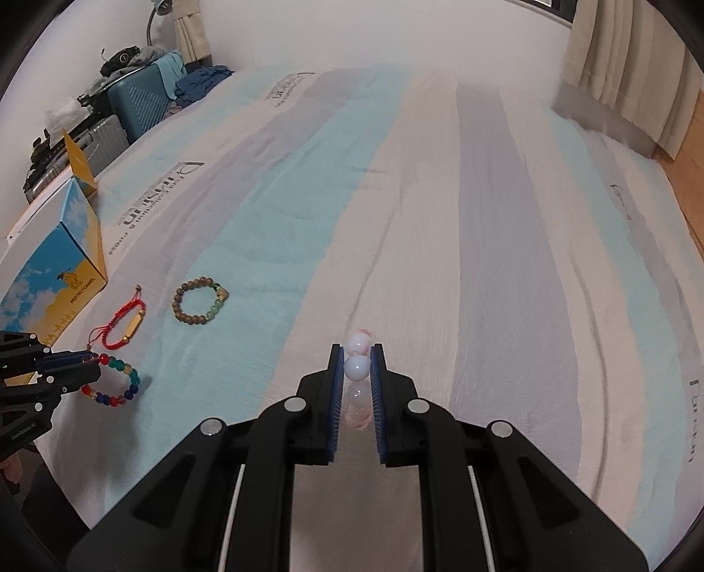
### how far away is the point at [368, 481] from the camera in this shot
Use centimeters. No need to be exact.
Roughly 16 centimeters.

### At what distance from the camera does the point at [234, 157] appear? Use centimeters. No need to be exact.
Around 43 centimeters.

### Quick one: depth of the point at [543, 268]? Use centimeters. No need to be exact.
Maybe 28 centimeters.

### Length of the straight line joining the point at [234, 157] and the point at [308, 225]? Use centimeters. No need to be exact.
The distance is about 27 centimeters.

### Tell me if the point at [308, 225] is farther away than the point at [400, 143]. Yes or no?
no

### Which is at less depth: the point at [475, 289] or the point at [205, 108]?
The point at [475, 289] is nearer.

### Please compute the straight-line distance between the point at [400, 143] and the point at [368, 481]. Use centimeters. No need to be exact.
Looks like 51 centimeters.

